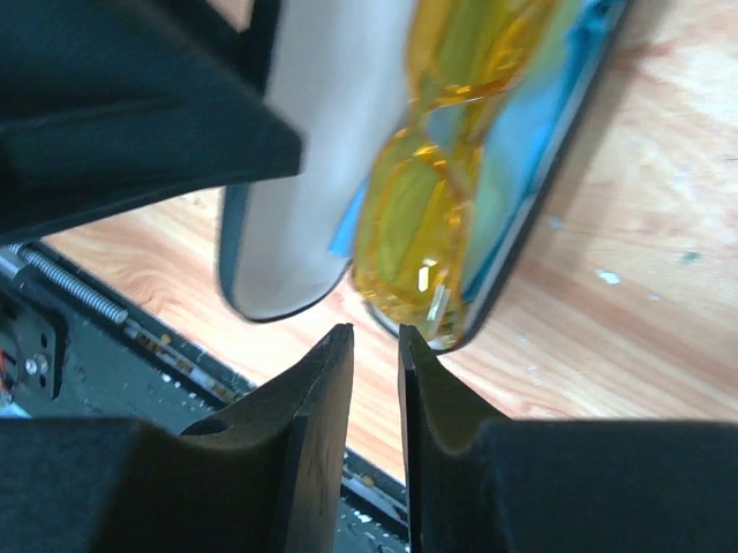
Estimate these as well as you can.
more distant of the point at (381, 55) / the point at (215, 308): point at (215, 308)
range delta the point at (45, 289) minus the point at (582, 121) (cm): 17
the point at (687, 98) depth value (cm): 14
